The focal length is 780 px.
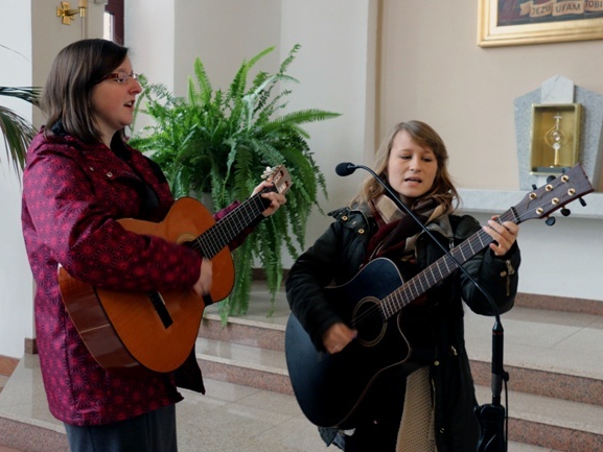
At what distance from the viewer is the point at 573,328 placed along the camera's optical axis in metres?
4.18

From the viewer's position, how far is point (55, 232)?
155 centimetres

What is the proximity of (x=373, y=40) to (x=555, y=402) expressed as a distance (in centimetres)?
292

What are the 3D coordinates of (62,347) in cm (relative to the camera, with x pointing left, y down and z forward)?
(50, 26, 166)

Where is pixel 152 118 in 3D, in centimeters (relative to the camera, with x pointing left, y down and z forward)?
(94, -67, 491)

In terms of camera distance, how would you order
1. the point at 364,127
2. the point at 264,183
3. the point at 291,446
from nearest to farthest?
the point at 264,183
the point at 291,446
the point at 364,127

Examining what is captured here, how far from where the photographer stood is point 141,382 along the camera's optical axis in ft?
5.59

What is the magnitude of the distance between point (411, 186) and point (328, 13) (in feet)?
12.0

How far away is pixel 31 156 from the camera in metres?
1.66

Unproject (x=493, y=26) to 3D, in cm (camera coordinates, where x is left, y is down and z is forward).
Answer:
(-121, -126, 492)

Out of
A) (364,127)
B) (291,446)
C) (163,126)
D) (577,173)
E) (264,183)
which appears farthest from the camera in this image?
(364,127)

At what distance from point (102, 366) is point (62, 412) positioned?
0.15 m

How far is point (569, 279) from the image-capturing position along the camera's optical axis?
4.76 metres

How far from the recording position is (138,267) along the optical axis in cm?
157

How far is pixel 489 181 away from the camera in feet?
16.5

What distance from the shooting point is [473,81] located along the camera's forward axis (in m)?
5.06

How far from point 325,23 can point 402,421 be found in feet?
13.0

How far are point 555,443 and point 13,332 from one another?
2.87 metres

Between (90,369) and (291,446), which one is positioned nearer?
(90,369)

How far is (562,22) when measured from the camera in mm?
4695

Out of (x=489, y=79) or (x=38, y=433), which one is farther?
(x=489, y=79)

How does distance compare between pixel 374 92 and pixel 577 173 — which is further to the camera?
pixel 374 92

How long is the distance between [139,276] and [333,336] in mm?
555
